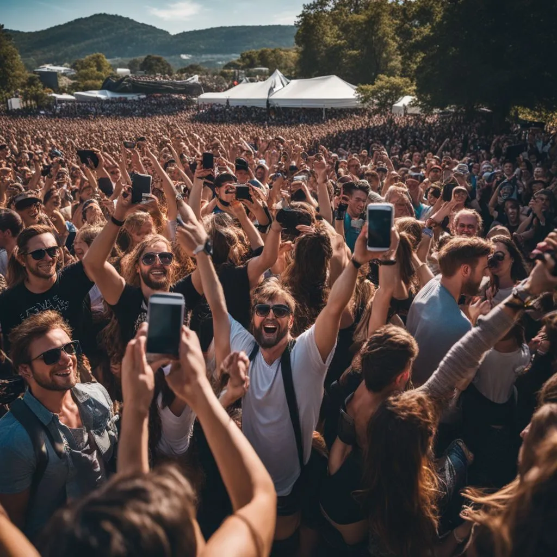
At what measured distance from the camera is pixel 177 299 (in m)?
1.54

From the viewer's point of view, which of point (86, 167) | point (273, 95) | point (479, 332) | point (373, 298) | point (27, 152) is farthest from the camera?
point (273, 95)

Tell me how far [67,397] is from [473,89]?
1060 inches

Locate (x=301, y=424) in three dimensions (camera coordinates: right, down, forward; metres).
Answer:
(0.11, 0.72, 2.41)

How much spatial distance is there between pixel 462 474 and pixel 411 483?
2.00 feet

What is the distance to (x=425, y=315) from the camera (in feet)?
10.0

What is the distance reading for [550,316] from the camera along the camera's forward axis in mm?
2824

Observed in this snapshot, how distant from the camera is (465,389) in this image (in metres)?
3.03

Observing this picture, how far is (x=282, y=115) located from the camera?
40.2 m

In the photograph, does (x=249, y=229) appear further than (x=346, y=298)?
Yes

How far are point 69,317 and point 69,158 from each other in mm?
12260

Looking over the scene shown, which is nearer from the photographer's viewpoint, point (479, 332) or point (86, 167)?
point (479, 332)

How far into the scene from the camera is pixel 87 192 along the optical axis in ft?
22.7

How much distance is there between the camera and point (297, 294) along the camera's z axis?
3400 millimetres

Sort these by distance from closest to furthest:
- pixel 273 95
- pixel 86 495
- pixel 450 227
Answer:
pixel 86 495, pixel 450 227, pixel 273 95

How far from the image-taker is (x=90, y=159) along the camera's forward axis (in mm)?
6652

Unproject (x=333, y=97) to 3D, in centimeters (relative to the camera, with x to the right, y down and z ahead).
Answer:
(393, -1286, 3488)

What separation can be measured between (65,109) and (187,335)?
5480 cm

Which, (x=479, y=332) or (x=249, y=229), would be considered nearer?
(x=479, y=332)

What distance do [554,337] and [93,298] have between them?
3.31 m

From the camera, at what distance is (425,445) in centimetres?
201

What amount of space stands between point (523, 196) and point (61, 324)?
8244 millimetres

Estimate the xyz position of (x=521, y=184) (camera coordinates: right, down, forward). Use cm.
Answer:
(464, -179, 935)
